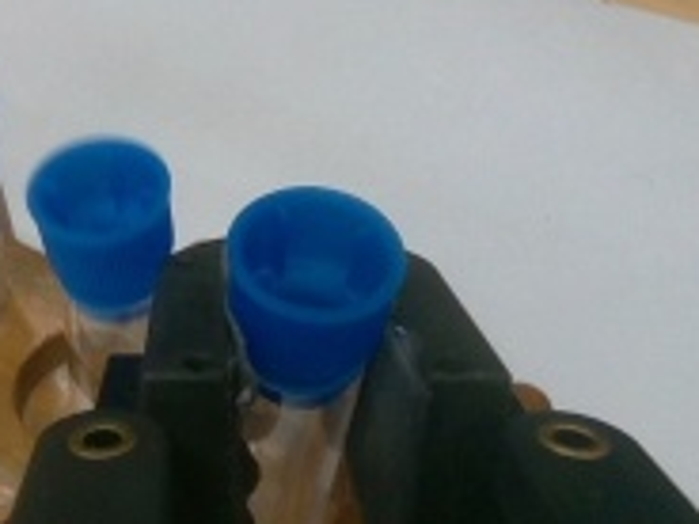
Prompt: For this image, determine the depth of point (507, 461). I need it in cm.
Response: Close to 7.0 cm.

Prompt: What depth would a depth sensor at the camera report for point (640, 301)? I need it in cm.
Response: Looks like 25.7 cm.

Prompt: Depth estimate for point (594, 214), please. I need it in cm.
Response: Approximately 27.8 cm.

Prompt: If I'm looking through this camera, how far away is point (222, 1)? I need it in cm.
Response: Depth: 33.8 cm.

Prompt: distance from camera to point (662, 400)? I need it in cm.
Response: Maybe 23.5 cm.

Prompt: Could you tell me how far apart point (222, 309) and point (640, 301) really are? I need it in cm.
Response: About 20.2 cm.

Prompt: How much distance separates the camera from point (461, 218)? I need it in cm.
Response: 27.1 cm from the camera.

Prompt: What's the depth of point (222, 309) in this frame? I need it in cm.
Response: The camera is 7.9 cm from point (222, 309).

